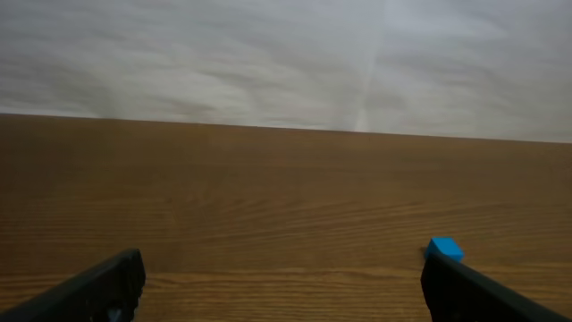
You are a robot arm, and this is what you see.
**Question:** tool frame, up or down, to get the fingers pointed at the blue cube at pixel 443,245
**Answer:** The gripper should go down.

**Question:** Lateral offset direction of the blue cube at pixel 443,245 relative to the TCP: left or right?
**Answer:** Pretty sure it's right.

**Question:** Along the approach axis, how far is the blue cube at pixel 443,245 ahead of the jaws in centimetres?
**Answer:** That'd be 19.4cm.

